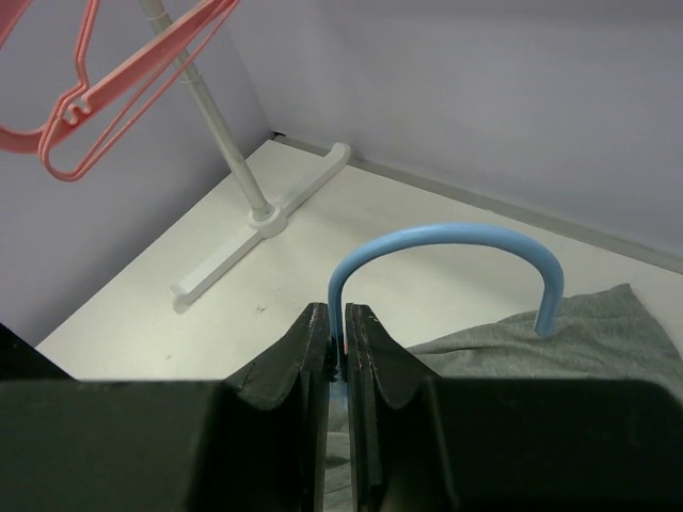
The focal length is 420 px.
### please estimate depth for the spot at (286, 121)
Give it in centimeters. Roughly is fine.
82 centimeters

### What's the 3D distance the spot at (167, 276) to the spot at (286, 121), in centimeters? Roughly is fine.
38 centimeters

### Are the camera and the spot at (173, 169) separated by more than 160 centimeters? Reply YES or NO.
NO

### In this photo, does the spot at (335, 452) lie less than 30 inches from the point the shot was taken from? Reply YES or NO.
YES

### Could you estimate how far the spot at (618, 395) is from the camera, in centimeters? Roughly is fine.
3 centimeters

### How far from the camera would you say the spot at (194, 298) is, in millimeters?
612 millimeters

